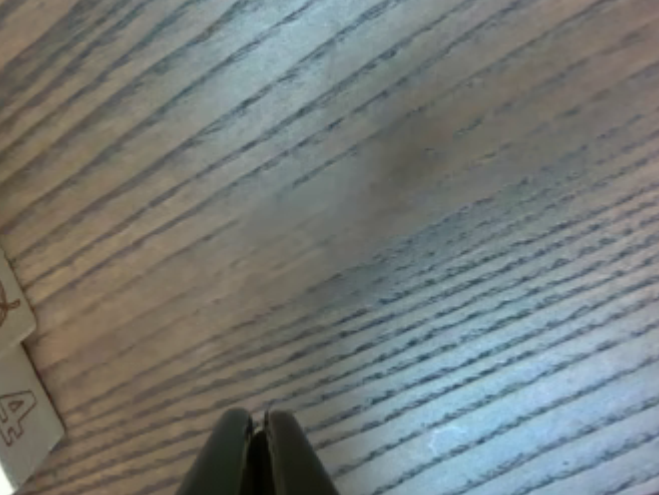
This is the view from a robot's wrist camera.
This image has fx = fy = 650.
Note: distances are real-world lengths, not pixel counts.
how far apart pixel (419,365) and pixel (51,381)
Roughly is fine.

approximately 4 in

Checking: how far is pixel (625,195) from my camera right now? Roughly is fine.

approximately 6 in

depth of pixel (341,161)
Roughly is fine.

approximately 6 in

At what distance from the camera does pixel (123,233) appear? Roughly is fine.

approximately 6 in

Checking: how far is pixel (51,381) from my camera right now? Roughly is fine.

approximately 7 in

